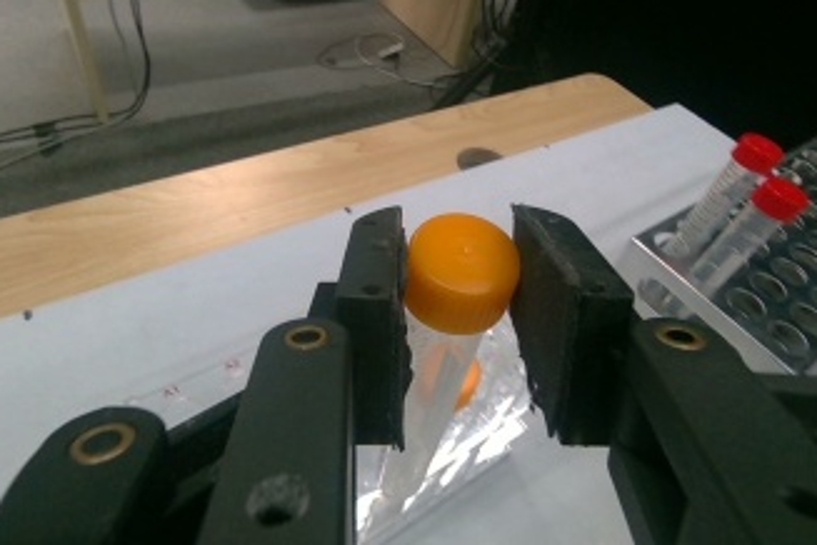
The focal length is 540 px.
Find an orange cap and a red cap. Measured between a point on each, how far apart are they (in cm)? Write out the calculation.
Orange cap: pixel (463, 263), depth ≈ 10.1 cm
Red cap: pixel (778, 198), depth ≈ 24.3 cm
Offset in the image plane ≈ 16.0 cm
Depth offset = 24.3 − 10.1 = 14.2 cm
Total distance = √(offset in the image plane² + depth offset²) = √(16.0² + 14.2²) = 21.4 cm
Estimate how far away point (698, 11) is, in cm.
103.2
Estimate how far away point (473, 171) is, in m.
0.438
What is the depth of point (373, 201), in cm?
39.6
